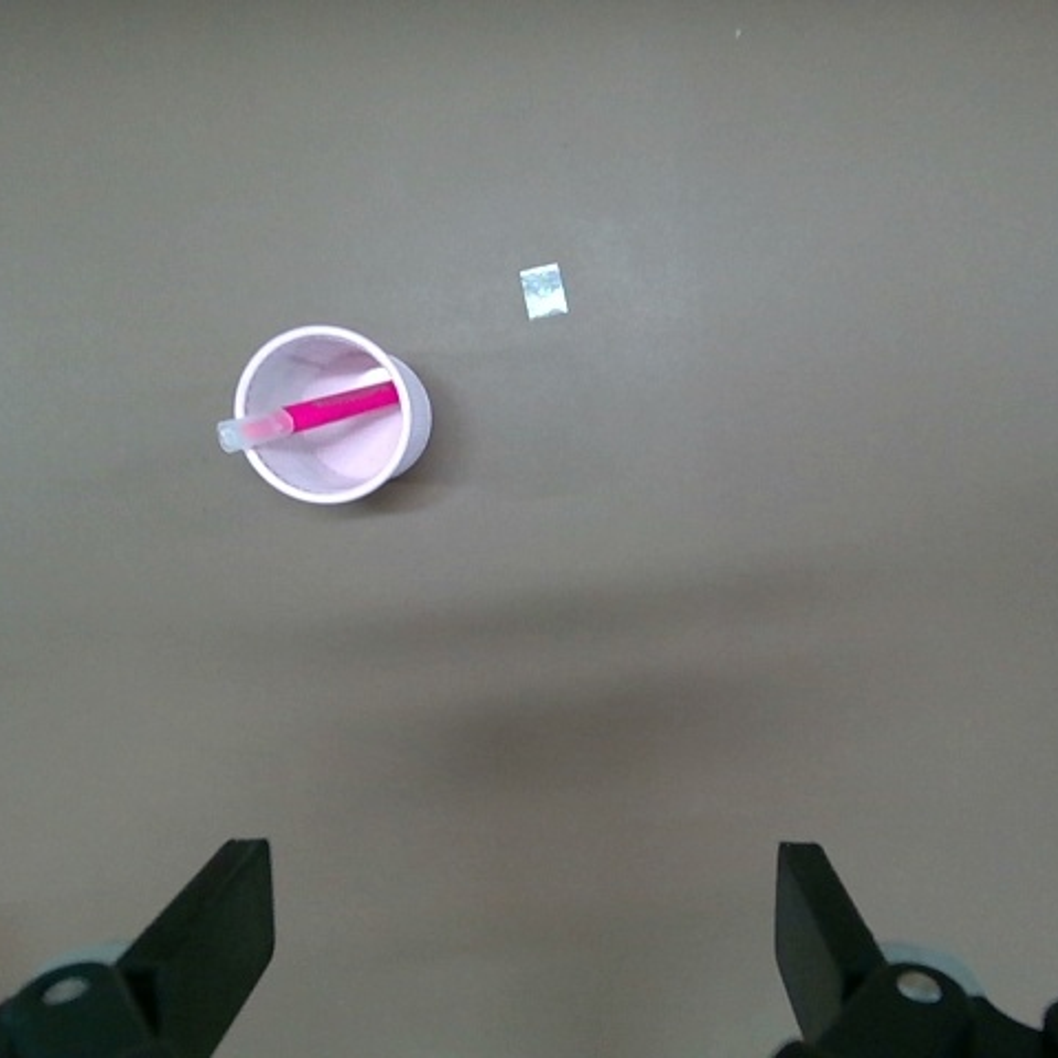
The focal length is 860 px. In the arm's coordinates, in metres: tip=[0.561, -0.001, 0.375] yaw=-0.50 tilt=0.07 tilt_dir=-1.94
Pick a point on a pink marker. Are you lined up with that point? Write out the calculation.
Pink marker: at (263, 428)
Spot straight below the gripper: (560, 541)
Offset right in the picture: about -0.146 m
Offset up in the picture: about 0.077 m
Picture right, in the arm's axes = (cos(yaw), sin(yaw)) = (cos(-0.50), sin(-0.50)) = (0.878, -0.479)
Picture up, in the arm's axes = (-sin(yaw), cos(yaw)) = (0.479, 0.878)
Move = offset right * picture right + offset up * picture up = -0.146 * (0.878, -0.479) + 0.077 * (0.479, 0.878) = (-0.091, 0.138) m
New position = tip + move = (0.561, -0.001) + (-0.091, 0.138) = (0.470, 0.137) m
Length of the move = sqrt((-0.091)^2 + 0.138^2) = 0.165 m
Lined up (within 0.02 m)? 0.165 >= 0.02, so no
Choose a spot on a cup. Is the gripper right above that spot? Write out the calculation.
Cup: at (342, 461)
Spot straight below the gripper: (560, 541)
Offset right in the picture: about -0.131 m
Offset up in the picture: about 0.054 m
Picture right, in the arm's axes = (cos(yaw), sin(yaw)) = (cos(-0.50), sin(-0.50)) = (0.878, -0.479)
Picture up, in the arm's axes = (-sin(yaw), cos(yaw)) = (0.479, 0.878)
Move = offset right * picture right + offset up * picture up = -0.131 * (0.878, -0.479) + 0.054 * (0.479, 0.878) = (-0.089, 0.110) m
New position = tip + move = (0.561, -0.001) + (-0.089, 0.110) = (0.472, 0.109) m
Length of the move = sqrt((-0.089)^2 + 0.110^2) = 0.141 m
Lined up (within 0.02 m)? 0.141 >= 0.02, so no
